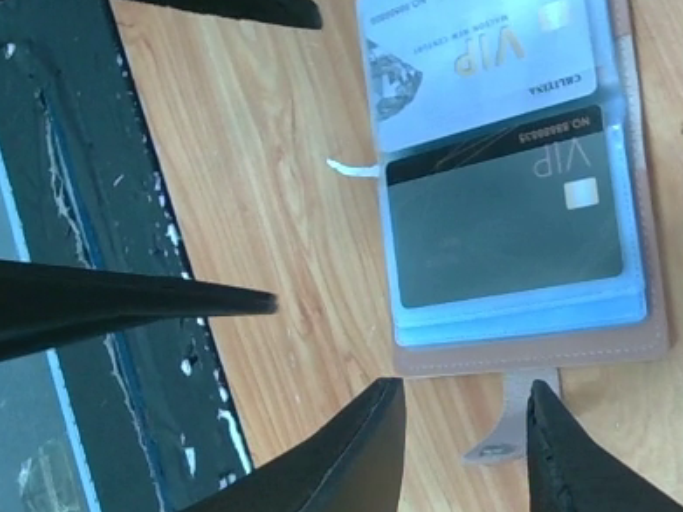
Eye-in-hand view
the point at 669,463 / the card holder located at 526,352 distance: 5.9 cm
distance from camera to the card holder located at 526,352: 24.8 cm
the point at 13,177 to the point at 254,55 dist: 20.1 cm
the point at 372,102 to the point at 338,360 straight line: 10.4 cm
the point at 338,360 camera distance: 31.2 cm
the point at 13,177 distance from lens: 47.5 cm
